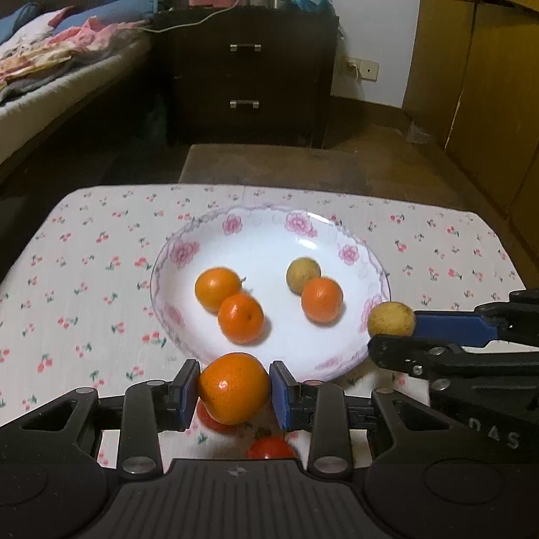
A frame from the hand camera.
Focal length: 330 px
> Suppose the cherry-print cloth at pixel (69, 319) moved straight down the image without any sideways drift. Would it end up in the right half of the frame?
No
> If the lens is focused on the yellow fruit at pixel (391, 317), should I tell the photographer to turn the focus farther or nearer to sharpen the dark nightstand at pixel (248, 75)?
Farther
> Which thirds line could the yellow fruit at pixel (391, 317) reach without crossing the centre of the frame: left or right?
Right
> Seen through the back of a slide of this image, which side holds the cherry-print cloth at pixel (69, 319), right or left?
Right
